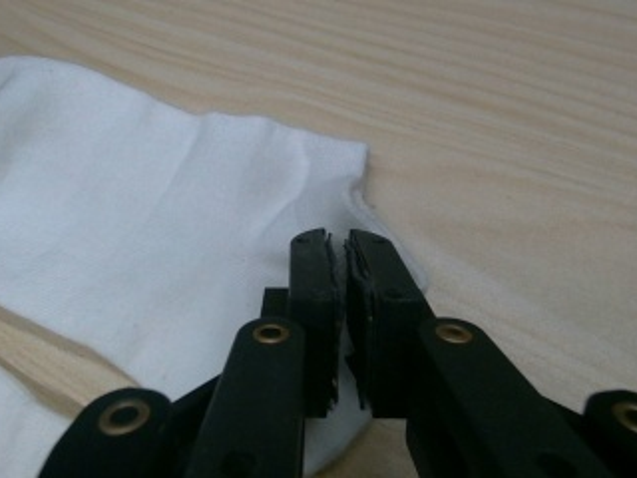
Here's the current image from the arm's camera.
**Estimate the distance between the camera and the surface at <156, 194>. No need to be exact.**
5 inches from the camera.

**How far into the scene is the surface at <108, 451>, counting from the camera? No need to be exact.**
2 inches or so.

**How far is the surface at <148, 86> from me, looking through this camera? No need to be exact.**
About 6 inches.

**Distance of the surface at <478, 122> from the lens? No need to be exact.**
Roughly 6 inches.

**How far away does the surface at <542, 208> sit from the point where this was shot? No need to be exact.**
Around 5 inches.

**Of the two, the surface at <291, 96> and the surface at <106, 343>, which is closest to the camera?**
The surface at <106, 343> is closest.

